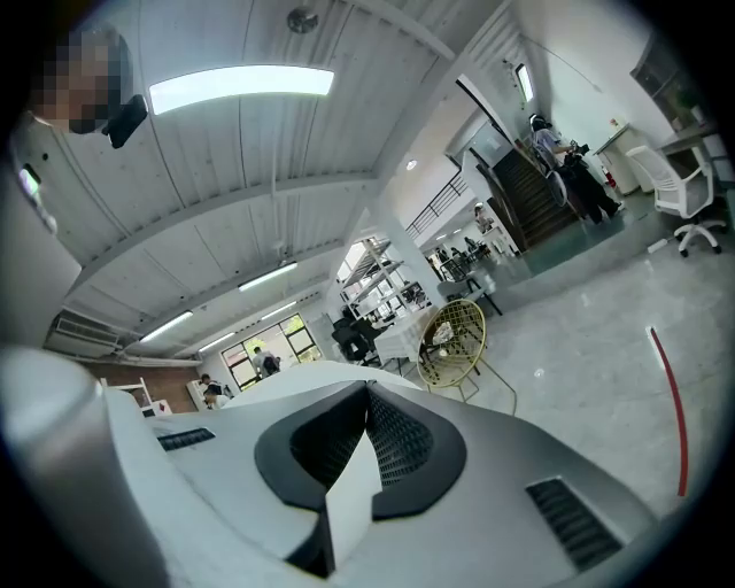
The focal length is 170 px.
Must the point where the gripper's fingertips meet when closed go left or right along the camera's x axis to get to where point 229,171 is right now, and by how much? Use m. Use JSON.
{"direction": "left", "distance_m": 1.226}

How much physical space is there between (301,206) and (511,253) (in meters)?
3.546

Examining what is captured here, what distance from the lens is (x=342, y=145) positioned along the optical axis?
1534 mm

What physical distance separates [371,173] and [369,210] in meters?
0.555

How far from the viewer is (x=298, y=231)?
2.512 m

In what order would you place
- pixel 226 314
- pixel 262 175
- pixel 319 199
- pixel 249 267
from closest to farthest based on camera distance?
pixel 262 175 < pixel 319 199 < pixel 249 267 < pixel 226 314

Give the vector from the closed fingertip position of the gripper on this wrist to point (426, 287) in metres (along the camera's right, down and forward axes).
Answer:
(0.777, -0.111, 2.169)

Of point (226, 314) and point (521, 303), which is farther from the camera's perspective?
point (226, 314)

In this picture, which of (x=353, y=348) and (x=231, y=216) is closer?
(x=231, y=216)

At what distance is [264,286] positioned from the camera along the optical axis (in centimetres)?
333.9

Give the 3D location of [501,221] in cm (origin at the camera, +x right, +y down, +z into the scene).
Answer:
(229.0, -123.7, 246.8)

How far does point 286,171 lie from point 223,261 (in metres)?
1.534

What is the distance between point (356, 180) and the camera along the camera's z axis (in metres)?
1.970

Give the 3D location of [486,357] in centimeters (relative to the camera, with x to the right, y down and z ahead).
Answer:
(95.8, 54.2, 121.7)

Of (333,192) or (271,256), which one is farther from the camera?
(271,256)

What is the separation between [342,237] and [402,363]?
2.653 metres

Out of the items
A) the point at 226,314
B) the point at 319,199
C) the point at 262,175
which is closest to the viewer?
the point at 262,175

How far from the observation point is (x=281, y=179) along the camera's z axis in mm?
1529

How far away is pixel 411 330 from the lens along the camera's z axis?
54.14 inches

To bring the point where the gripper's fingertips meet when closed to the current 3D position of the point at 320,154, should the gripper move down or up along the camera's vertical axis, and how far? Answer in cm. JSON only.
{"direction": "up", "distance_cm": 150.1}

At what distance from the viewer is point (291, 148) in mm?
1263

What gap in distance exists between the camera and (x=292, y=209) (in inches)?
79.96

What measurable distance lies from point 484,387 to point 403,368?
46.24 inches

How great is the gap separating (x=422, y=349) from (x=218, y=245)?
2.573 meters

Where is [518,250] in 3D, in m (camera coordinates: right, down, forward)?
(2.591, -0.716, 2.431)

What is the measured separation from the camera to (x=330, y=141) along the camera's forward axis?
1414 millimetres

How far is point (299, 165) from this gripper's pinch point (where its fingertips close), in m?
2.078
